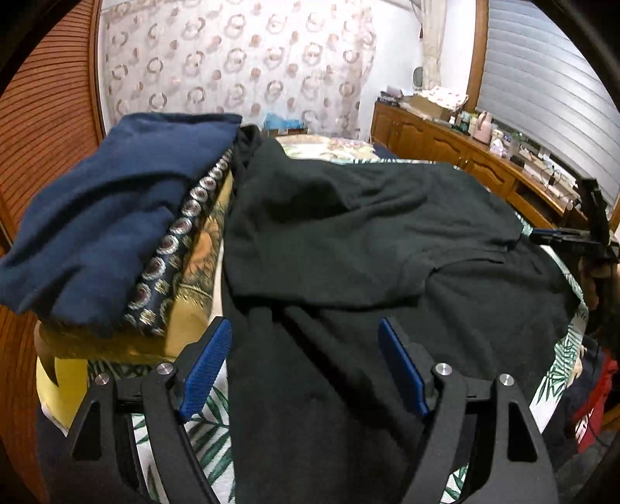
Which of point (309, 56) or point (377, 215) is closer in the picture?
point (377, 215)

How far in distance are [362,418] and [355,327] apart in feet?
0.208

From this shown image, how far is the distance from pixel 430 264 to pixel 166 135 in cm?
26.8

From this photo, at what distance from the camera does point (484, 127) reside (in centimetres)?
109.2

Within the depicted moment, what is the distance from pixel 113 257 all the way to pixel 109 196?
0.043m

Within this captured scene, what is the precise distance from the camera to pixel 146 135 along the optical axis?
0.529ft

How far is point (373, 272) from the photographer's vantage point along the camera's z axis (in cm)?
19.1

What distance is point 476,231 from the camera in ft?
0.798

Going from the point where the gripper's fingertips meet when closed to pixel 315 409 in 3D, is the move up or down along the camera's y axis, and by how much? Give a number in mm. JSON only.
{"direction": "down", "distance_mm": 50}

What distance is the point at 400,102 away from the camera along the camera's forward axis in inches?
60.19

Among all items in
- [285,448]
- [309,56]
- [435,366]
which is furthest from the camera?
[309,56]

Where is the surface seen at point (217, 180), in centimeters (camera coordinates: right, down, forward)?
(-7.8, -7.4, 19.9)

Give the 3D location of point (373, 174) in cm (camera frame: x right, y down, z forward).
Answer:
(9.4, -12.1, 30.6)

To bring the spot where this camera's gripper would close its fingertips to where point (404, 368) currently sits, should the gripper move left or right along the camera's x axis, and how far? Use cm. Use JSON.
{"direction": "right", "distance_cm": 3.7}

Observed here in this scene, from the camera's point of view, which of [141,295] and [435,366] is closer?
[435,366]

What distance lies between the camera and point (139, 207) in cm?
12.2

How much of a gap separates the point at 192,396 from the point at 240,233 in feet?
0.467

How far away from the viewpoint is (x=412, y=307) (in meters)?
0.178

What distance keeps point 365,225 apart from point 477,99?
2026mm

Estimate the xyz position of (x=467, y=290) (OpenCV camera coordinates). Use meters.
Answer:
(0.154, 0.027, 0.189)

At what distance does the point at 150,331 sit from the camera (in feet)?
0.353

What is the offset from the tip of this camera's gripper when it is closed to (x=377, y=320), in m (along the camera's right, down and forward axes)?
(0.053, 0.007, 0.035)

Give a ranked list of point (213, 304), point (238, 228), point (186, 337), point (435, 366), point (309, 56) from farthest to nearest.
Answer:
point (309, 56) > point (238, 228) > point (213, 304) > point (186, 337) > point (435, 366)

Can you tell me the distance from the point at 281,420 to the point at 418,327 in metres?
0.120

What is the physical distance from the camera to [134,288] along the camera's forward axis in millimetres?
110

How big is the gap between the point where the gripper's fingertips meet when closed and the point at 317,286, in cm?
5.1

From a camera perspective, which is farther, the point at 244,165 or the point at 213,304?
the point at 244,165
